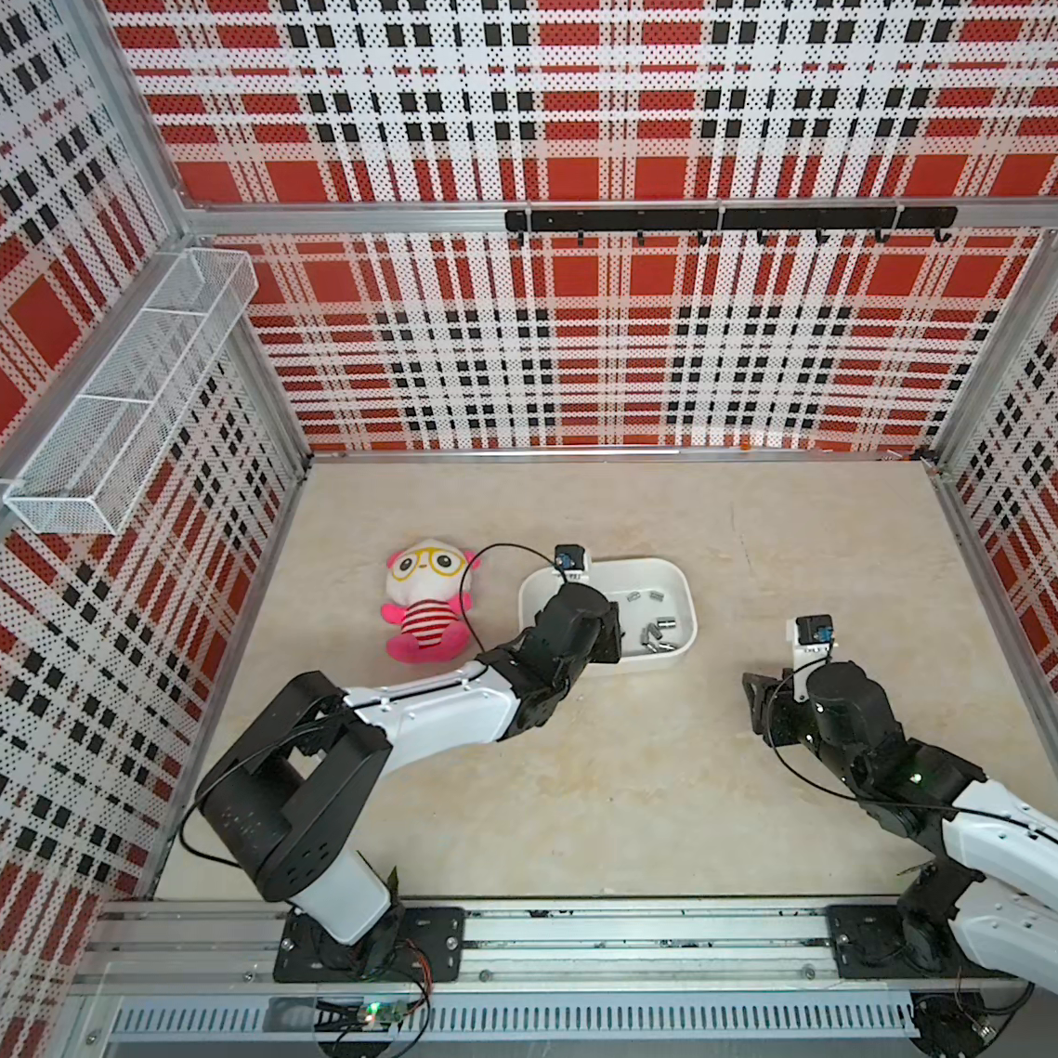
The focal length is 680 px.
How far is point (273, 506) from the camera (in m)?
1.208
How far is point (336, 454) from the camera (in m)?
1.275
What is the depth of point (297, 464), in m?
1.247
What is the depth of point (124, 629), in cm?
81.8
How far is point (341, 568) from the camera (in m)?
1.074
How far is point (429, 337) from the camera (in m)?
1.098
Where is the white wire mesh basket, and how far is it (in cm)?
(89, 476), 69.4 cm
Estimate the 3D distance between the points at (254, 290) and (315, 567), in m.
0.420
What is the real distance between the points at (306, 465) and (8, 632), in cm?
63.2
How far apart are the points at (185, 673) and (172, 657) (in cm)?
4.1
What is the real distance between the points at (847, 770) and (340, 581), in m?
0.771
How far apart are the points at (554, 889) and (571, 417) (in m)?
0.772
